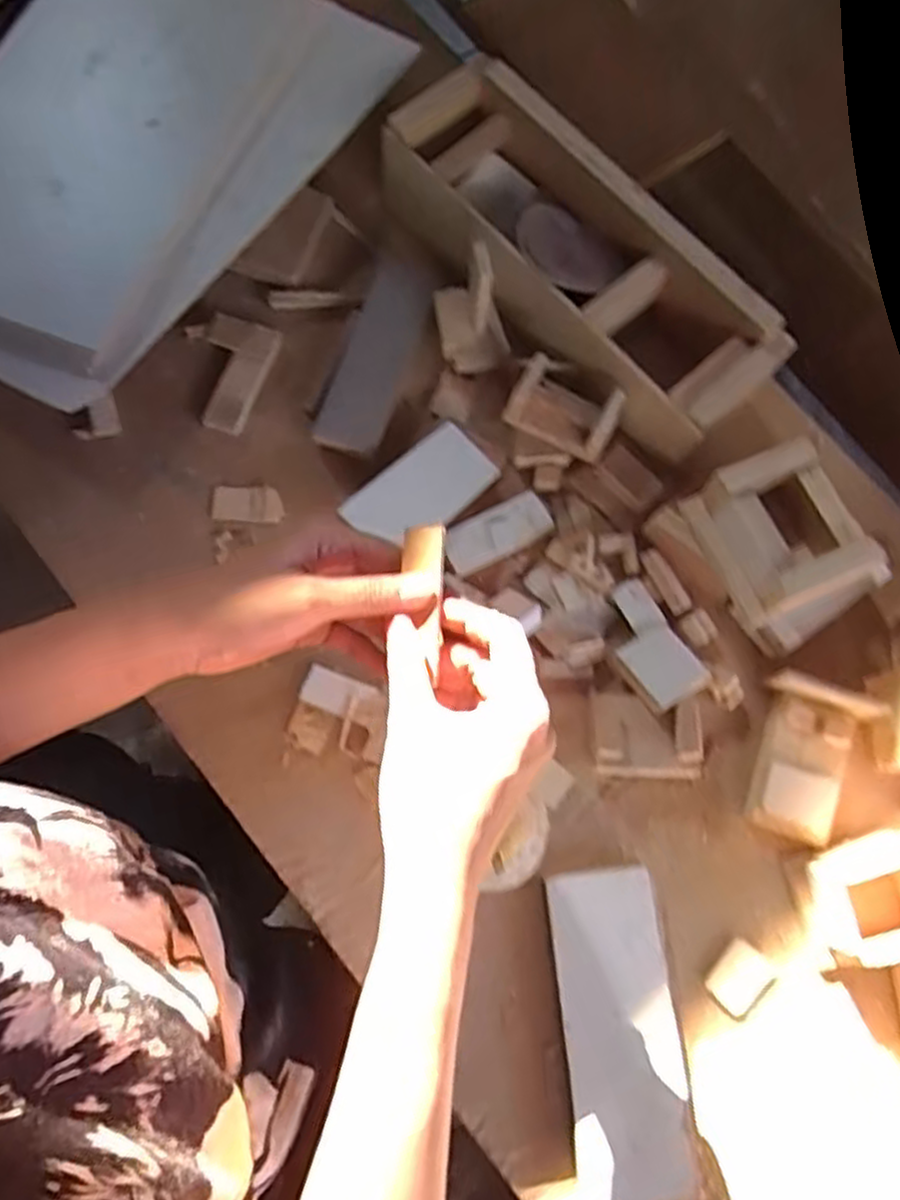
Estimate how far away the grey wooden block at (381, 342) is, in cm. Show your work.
Endpoints: (414, 264), (338, 452)
Actual size ≈ 15.3 cm
Apparent size = √((414 - 338)² + (452 - 264)²) = 203 px
Focal length ≈ 770 px
Distance from the camera = focal length · actual size / apparent size = 770 · 15.3 / 203 = 58.0 cm
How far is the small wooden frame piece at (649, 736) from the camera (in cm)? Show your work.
Endpoints: (590, 736), (703, 736)
Actual size ≈ 7.8 cm
Apparent size = 703 - 590 = 113 px
Distance from the camera = focal length · actual size / apparent size = 770 · 7.8 / 113 = 53.2 cm
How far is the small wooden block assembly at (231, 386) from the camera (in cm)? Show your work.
Endpoints: (233, 316), (233, 436)
Actual size ≈ 9.1 cm
Apparent size = 436 - 316 = 120 px
Distance from the camera = focal length · actual size / apparent size = 770 · 9.1 / 120 = 58.4 cm
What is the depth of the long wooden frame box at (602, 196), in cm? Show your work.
Endpoints: (414, 96), (742, 406)
Actual size ≈ 33.7 cm
Apparent size = √((742 - 414)² + (406 - 96)²) = 451 px
Distance from the camera = focal length · actual size / apparent size = 770 · 33.7 / 451 = 57.5 cm
